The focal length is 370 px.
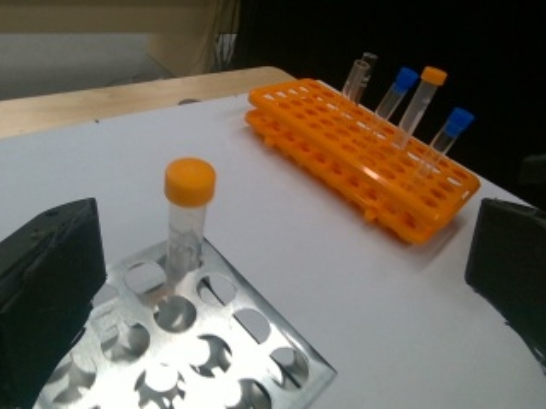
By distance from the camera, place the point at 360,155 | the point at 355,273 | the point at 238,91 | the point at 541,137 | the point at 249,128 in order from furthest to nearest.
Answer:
the point at 541,137 > the point at 238,91 > the point at 249,128 > the point at 360,155 > the point at 355,273

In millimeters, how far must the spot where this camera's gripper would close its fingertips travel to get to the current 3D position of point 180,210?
56

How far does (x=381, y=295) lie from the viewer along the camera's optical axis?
306mm

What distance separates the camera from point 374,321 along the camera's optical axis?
0.931ft

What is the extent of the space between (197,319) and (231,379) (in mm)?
29

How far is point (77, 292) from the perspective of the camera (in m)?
0.075

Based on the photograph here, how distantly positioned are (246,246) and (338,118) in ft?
0.665

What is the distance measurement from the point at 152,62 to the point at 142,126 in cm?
192.1

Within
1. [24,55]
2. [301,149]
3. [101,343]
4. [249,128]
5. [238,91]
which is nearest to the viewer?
[101,343]

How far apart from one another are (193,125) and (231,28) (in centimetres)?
151.0

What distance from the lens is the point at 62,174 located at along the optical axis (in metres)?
0.303

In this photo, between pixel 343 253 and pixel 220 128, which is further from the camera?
pixel 220 128

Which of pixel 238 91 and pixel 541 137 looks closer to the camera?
pixel 238 91

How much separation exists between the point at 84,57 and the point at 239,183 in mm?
1969

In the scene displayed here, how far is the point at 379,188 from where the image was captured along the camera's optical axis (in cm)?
34.9

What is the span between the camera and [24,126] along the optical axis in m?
0.364

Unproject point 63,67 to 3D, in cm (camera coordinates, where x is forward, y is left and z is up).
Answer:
(175.4, 103.6, 68.2)

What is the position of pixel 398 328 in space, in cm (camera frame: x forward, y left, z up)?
(28.6, -9.4, -9.3)

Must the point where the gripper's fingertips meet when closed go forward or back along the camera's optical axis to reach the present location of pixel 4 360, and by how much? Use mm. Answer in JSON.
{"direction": "back", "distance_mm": 57}

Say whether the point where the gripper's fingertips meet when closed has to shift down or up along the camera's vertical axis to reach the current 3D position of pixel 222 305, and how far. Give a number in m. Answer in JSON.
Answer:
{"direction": "down", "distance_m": 0.044}

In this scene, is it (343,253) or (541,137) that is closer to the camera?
(343,253)

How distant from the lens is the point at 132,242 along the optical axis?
270mm

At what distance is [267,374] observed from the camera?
0.150 meters

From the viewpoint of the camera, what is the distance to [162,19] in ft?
5.147

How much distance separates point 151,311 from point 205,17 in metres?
1.814

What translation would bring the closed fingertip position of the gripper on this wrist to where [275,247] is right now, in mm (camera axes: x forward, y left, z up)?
(200, 0, -34)

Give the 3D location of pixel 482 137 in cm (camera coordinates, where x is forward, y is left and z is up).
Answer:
(103.0, -55.7, 18.0)
